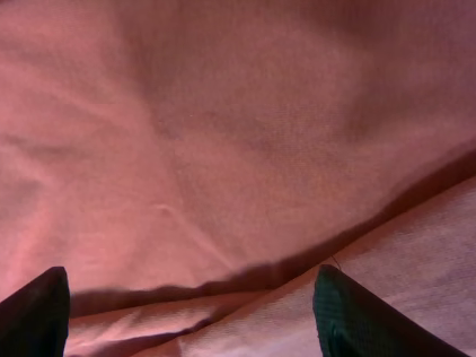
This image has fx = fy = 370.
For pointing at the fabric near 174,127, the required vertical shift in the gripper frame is up.
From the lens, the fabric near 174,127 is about 13.9cm away.
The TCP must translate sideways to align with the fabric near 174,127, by 0.6cm left.
